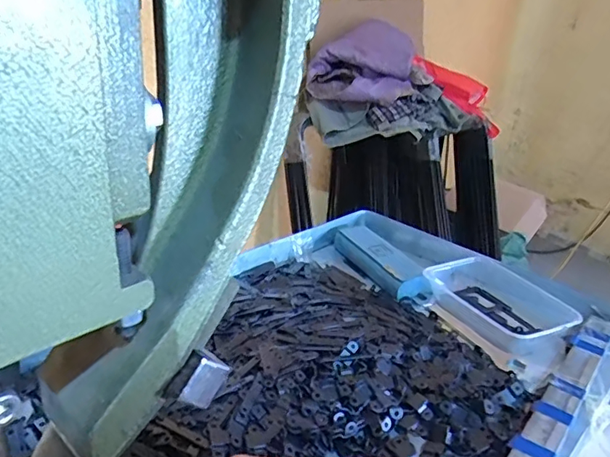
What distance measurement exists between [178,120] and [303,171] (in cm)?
133.0

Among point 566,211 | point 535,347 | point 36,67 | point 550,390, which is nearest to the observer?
point 36,67

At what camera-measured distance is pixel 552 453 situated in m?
0.417

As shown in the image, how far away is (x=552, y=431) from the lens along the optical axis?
0.440 m

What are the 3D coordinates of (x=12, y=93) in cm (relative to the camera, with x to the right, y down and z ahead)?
(-7.7, -3.6, 13.8)

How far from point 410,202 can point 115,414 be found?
1.486 m

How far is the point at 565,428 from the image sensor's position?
0.449 metres

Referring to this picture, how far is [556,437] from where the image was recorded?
0.437 m

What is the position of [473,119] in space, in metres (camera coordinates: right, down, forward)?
(0.524, -0.339, 1.617)

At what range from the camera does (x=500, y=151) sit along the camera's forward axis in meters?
2.656

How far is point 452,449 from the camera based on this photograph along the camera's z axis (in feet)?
1.410

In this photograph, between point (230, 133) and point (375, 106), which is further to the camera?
point (375, 106)

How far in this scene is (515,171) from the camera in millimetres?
2688

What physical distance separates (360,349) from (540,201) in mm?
1889

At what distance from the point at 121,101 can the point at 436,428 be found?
392 millimetres

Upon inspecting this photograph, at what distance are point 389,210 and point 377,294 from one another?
1.044 meters

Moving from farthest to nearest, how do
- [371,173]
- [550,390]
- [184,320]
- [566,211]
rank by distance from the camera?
[566,211] → [371,173] → [550,390] → [184,320]

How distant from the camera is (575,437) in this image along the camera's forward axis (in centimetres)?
46.5

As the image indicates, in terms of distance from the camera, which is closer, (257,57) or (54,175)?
(54,175)

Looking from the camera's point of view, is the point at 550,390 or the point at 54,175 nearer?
the point at 54,175

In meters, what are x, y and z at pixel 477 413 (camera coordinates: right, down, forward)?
(0.151, 0.161, 0.455)

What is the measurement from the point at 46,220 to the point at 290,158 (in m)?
1.402

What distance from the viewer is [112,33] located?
0.153 meters
